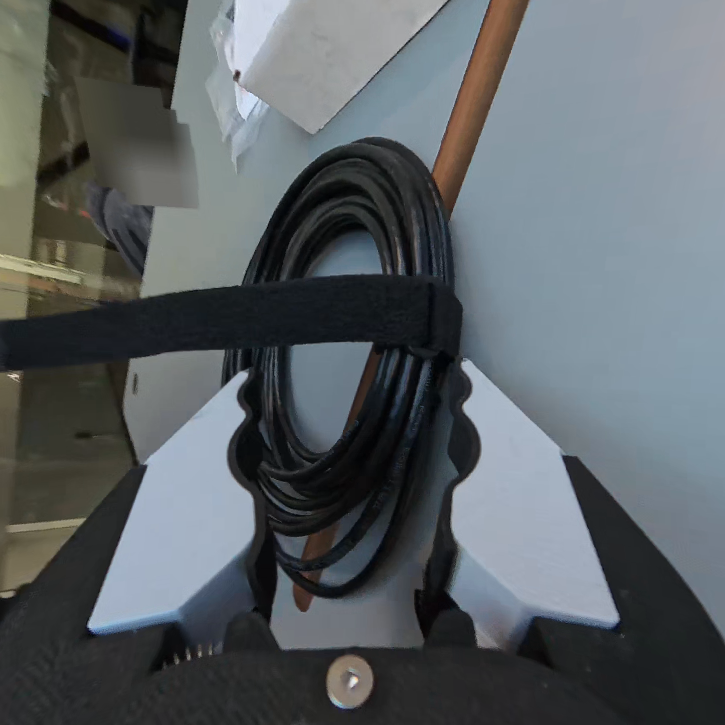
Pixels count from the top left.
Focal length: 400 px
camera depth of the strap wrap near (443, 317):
13.7 cm
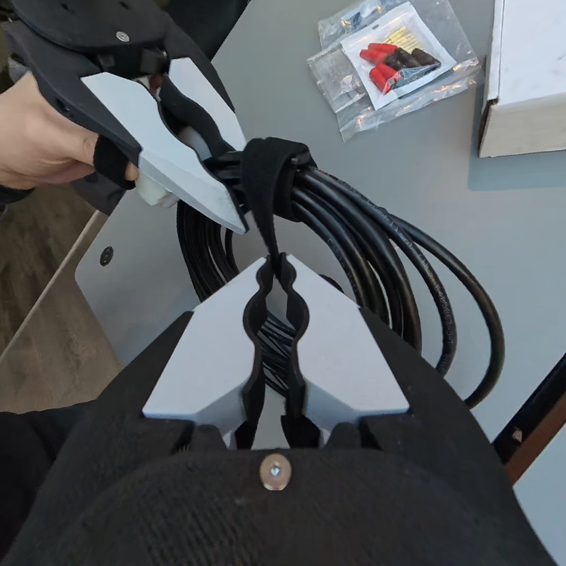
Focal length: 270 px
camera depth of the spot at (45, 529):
4.6 cm
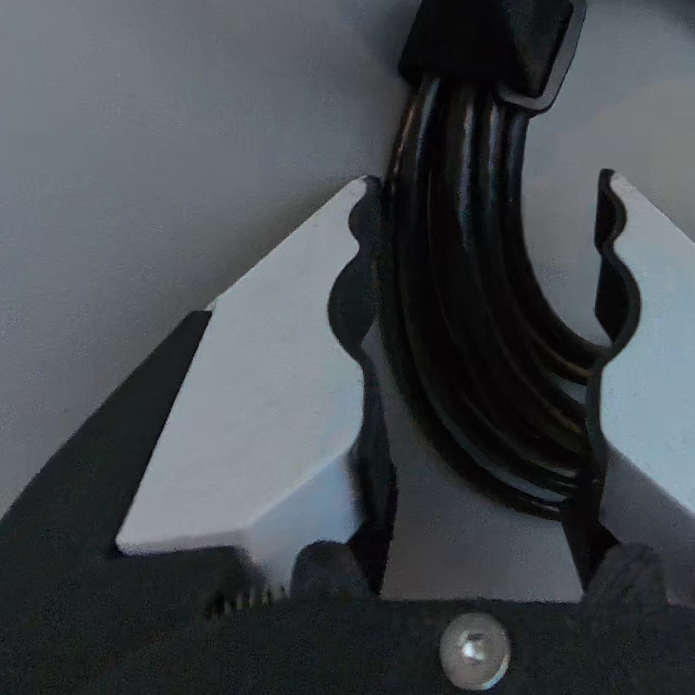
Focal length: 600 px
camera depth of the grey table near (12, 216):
14.0 cm
